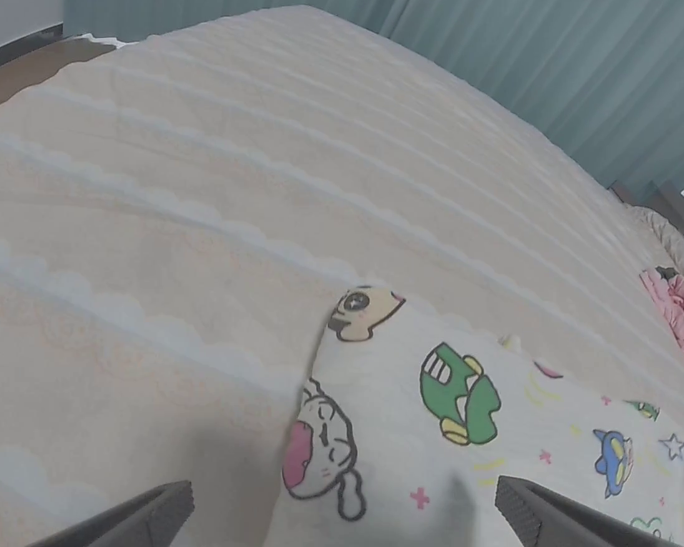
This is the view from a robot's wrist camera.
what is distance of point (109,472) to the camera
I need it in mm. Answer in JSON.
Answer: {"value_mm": 85}
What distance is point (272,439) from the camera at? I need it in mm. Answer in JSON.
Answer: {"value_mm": 116}
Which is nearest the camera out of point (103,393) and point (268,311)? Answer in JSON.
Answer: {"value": "point (103,393)"}
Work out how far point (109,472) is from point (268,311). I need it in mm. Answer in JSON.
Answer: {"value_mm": 98}
